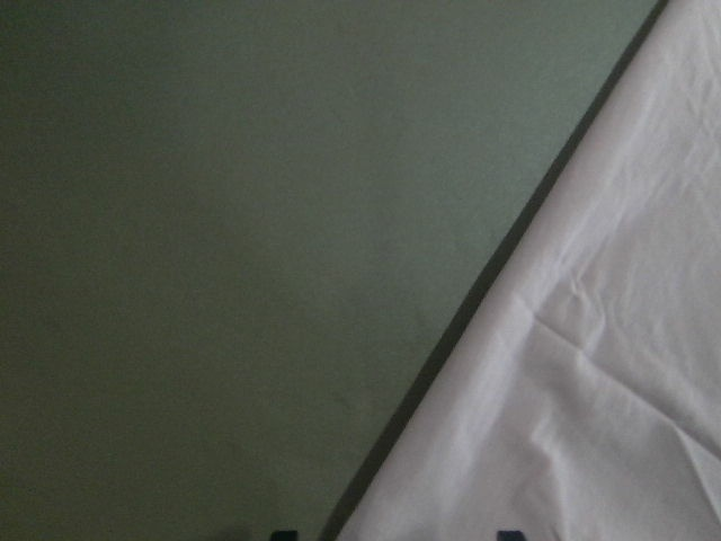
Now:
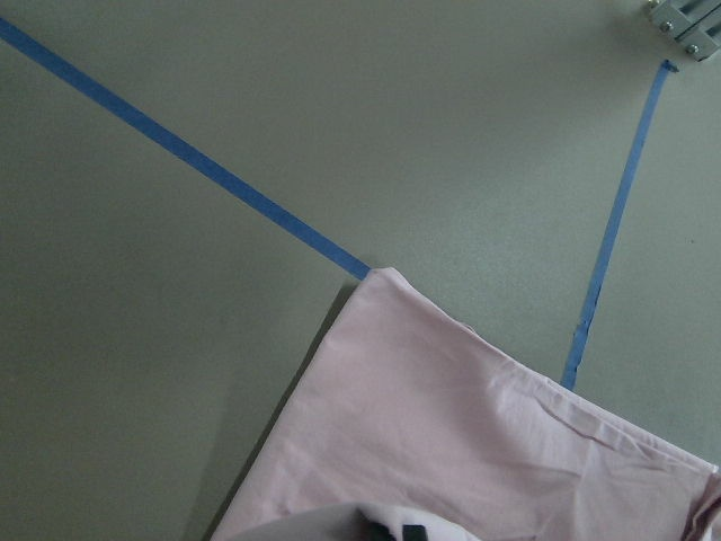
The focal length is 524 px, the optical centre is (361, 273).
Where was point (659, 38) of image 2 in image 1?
out of view
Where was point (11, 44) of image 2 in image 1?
out of view
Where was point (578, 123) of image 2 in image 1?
out of view
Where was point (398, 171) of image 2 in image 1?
out of view
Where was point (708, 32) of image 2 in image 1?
out of view
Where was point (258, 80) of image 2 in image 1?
out of view
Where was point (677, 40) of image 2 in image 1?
out of view
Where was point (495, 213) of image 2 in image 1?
out of view
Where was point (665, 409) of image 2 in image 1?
out of view
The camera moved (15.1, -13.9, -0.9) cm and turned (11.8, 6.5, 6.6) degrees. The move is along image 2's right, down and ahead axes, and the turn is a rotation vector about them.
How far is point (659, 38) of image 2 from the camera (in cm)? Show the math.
In image 1: out of view, so can't triangulate
Depth by eye ≈ 48.1 cm
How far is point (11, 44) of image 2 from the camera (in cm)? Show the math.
In image 1: out of view, so can't triangulate
Depth by eye ≈ 26.9 cm
